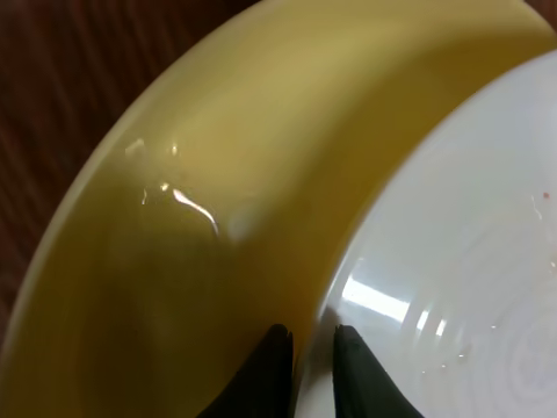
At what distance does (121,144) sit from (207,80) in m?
0.03

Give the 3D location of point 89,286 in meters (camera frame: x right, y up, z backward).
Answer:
(-0.049, -0.020, -0.103)

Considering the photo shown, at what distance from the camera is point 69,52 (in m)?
0.09

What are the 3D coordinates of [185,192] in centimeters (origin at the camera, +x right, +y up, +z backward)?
(-2.5, 0.5, -10.6)

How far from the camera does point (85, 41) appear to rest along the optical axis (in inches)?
3.67

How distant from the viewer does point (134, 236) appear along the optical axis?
4.08 inches

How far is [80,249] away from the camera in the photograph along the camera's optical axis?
0.10 meters

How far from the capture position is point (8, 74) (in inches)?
3.49

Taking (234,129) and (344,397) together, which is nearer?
(344,397)

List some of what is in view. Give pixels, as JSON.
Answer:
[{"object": "white plate", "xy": [521, 266]}, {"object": "yellow-green plate", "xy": [207, 233]}]

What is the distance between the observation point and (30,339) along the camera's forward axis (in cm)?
10.0

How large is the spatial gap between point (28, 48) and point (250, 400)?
0.291 ft

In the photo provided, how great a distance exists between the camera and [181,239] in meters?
0.11

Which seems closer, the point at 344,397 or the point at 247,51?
the point at 344,397

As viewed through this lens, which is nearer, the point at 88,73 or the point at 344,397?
the point at 344,397

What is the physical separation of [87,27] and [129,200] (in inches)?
1.66

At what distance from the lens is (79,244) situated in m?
0.10
